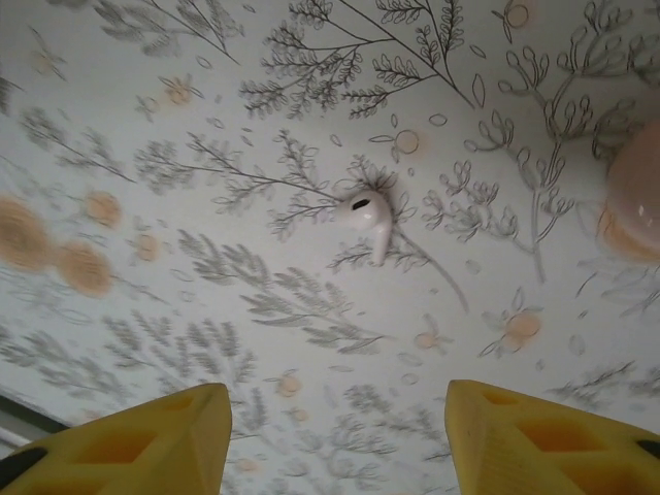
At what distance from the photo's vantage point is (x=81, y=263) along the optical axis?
0.672 ft

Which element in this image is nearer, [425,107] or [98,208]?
[425,107]

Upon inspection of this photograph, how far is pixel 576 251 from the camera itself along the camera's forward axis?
0.16 m

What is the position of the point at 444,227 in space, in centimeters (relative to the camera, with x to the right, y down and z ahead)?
(4.6, -0.8, 16.5)

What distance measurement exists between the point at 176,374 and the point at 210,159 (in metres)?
0.12

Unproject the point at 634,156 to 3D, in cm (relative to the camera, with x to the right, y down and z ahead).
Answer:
(10.3, -3.1, 13.5)

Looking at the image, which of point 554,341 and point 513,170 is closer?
point 513,170

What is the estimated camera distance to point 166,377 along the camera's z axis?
0.22 metres

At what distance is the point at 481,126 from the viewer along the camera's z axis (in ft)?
0.49

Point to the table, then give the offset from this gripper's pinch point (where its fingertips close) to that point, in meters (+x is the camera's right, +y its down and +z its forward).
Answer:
(155, 309), offset (-0.093, -0.003, 0.113)

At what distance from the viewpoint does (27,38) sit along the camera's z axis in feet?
0.56

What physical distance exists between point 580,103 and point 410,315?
0.345 feet

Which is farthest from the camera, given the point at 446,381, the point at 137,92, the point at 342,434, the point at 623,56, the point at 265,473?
the point at 265,473

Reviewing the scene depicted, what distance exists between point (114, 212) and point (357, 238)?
117 millimetres

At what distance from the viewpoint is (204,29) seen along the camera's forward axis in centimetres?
15.5

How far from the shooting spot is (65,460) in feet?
0.20

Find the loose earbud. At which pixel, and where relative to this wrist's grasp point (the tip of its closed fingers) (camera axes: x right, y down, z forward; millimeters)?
(367, 217), offset (12, -47, 61)

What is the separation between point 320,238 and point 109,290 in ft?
0.39

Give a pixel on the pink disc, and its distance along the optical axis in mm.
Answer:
(634, 202), 136 mm

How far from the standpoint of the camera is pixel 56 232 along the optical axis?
0.660 ft
